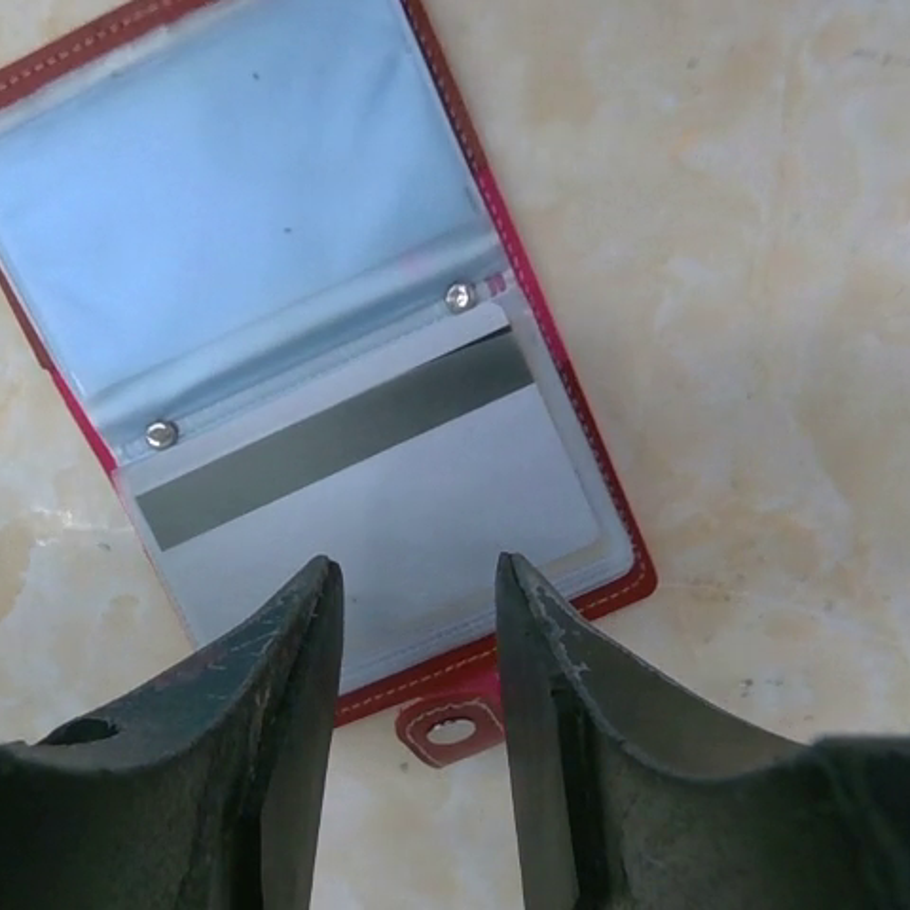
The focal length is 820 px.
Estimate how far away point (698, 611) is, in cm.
19.2
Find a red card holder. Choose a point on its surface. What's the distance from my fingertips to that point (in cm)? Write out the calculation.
Where the fingertips would meet: pixel (418, 574), depth: about 14.9 cm
Red card holder: pixel (218, 171), depth: about 16.4 cm
Forward = object depth - fingertip depth = 16.4 - 14.9 = 1.5 cm
Right of the fingertips: about -4.1 cm
Down from the fingertips: about -7.9 cm
Straight-line distance = sqrt(forward^2 + right^2 + down^2) = sqrt(1.5^2 + (-4.1)^2 + (-7.9)^2) = 9.0 cm
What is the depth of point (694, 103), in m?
0.17
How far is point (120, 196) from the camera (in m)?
0.16
